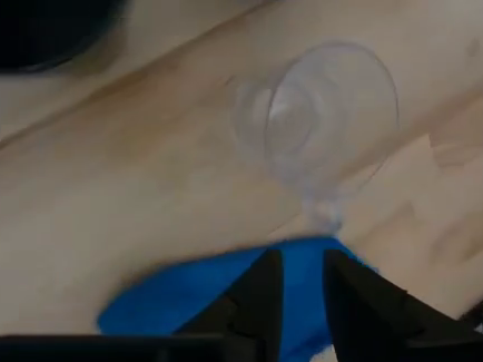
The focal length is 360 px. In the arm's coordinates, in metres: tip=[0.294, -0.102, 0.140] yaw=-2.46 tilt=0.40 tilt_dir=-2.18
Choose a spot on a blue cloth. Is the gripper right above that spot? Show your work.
Blue cloth: at (158, 305)
Where the gripper would land: (200, 181)
Gap right in the image ≈ -0.036 m
Gap up in the image ≈ -0.078 m
Image right, in the arm's axes = (cos(yaw), sin(yaw)) = (cos(-2.46), sin(-2.46)) = (-0.777, -0.630)
Image up, in the arm's axes = (-sin(yaw), cos(yaw)) = (0.630, -0.777)
Move = gap right * image right + gap up * image up = -0.036 * (-0.777, -0.630) + (-0.078) * (0.630, -0.777) = (-0.021, 0.083) m
Goal = tip + move = (0.294, -0.102) + (-0.021, 0.083) = (0.273, -0.019) m
Length of the move = sqrt((-0.021)^2 + 0.083^2) = 0.086 m
Lined up (within 0.02 m)? 0.086 >= 0.02, so no
